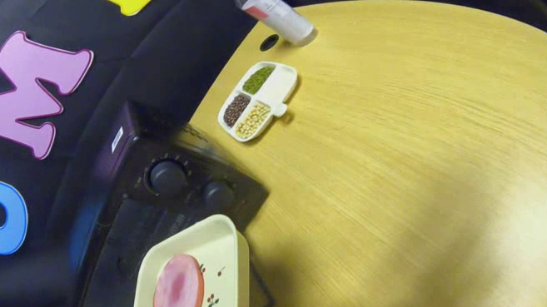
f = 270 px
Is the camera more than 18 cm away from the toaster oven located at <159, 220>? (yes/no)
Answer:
yes
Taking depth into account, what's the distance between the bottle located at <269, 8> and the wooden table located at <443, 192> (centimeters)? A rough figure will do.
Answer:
I'd say 38 cm.
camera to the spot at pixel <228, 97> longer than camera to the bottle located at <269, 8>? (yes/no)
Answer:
yes
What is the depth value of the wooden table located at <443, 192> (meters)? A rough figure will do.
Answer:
Somewhere near 0.21 m.
